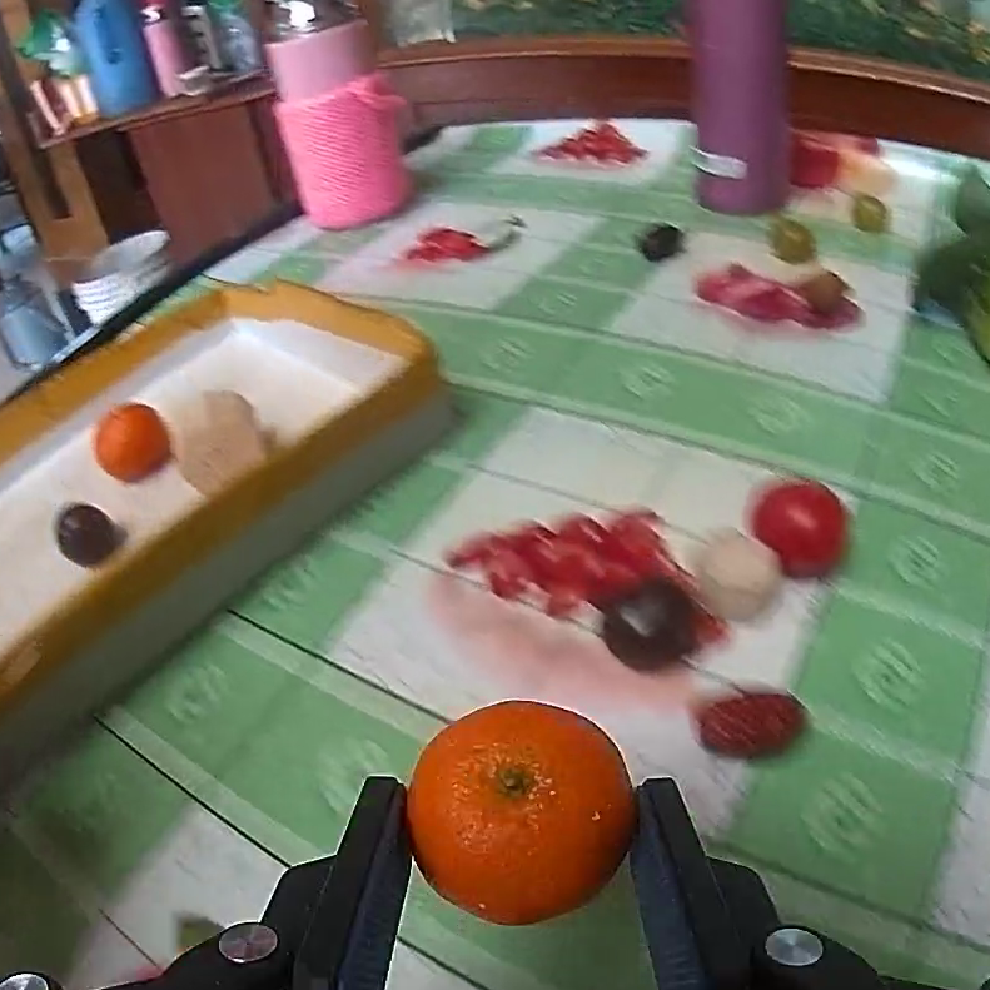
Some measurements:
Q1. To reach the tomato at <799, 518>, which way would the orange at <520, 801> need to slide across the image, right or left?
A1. right

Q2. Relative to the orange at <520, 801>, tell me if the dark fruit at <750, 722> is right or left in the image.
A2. right

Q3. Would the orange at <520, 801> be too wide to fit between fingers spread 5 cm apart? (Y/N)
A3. N

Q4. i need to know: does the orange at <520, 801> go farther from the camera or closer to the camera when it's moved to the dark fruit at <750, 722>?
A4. farther

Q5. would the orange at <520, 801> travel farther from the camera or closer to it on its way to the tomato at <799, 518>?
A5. farther

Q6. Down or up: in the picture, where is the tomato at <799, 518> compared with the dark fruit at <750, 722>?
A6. up

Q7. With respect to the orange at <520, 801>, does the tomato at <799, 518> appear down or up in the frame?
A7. up

